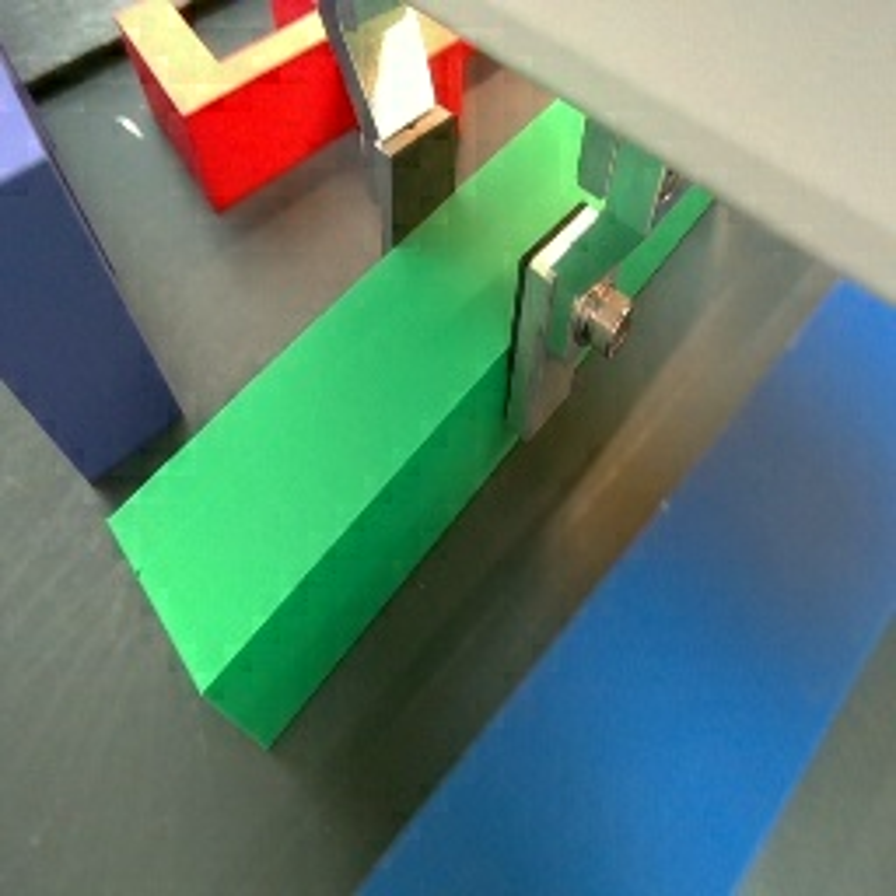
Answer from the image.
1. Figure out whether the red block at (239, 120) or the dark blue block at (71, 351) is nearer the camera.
The dark blue block
